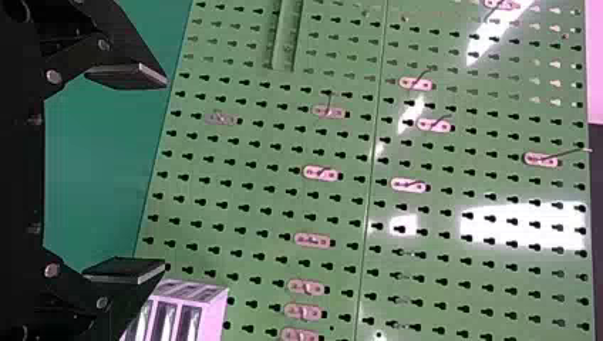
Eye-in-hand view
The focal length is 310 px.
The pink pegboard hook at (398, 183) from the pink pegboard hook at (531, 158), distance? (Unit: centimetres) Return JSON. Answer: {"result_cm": 31.5}
